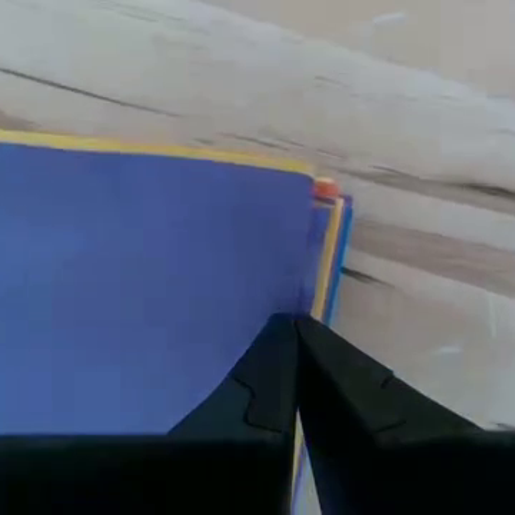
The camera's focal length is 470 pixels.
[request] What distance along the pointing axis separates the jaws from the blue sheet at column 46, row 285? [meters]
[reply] around 0.010 meters
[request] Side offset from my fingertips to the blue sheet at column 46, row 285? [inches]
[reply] 2.5 inches left
